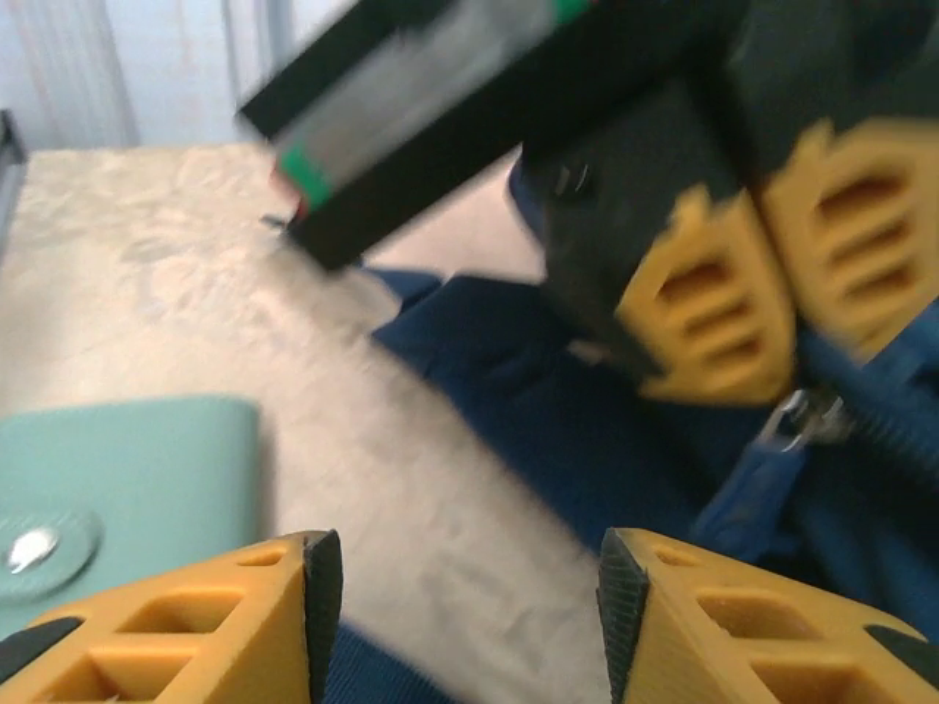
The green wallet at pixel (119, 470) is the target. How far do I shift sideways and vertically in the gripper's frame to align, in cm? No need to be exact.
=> Left: 10cm; down: 3cm
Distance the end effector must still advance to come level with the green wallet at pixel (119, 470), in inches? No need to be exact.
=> 2in
